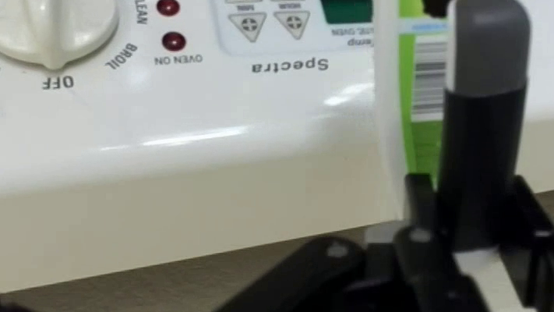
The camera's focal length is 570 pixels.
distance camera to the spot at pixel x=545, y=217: 132 mm.
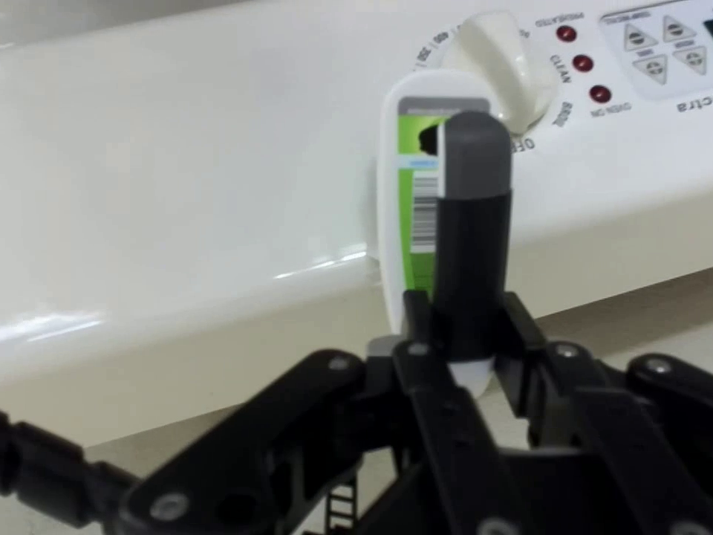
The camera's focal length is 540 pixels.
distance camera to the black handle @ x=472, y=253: 140 mm.
